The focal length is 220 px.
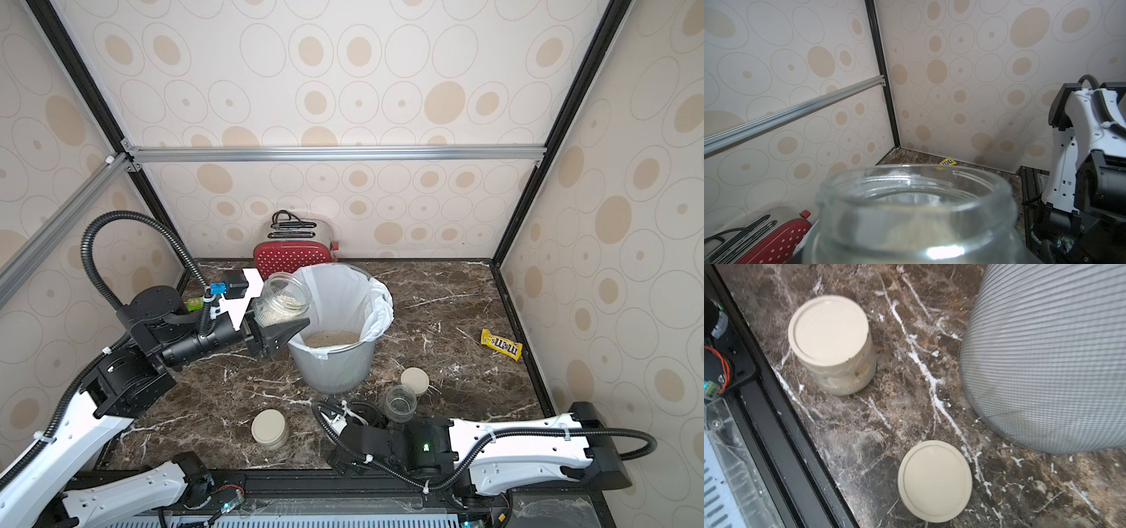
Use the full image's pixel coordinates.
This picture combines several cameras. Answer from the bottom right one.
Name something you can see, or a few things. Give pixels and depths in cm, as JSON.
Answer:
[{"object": "lidded jar", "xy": [831, 335], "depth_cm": 21.8}, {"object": "loose beige lid", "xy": [934, 479], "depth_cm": 22.9}]

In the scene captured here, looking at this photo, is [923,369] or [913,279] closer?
[923,369]

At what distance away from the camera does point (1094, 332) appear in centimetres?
13.3

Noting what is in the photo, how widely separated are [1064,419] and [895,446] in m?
0.167

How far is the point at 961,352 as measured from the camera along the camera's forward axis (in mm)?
284

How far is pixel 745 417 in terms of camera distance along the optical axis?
0.252 m

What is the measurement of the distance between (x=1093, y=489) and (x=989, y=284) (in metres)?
0.246

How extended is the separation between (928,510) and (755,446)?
0.206 metres

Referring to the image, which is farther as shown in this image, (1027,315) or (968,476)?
(968,476)

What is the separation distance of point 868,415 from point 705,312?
22.2cm

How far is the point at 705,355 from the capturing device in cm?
26.3

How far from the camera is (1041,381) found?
6.93 inches

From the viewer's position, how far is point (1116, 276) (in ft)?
0.379

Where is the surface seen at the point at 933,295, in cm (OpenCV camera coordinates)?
(2.7, -13.9, 34.7)

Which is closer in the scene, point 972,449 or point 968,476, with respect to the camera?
point 968,476

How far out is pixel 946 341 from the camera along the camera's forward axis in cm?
31.9

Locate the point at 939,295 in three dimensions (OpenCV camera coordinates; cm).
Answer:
(3.6, -14.0, 34.9)

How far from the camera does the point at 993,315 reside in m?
0.197
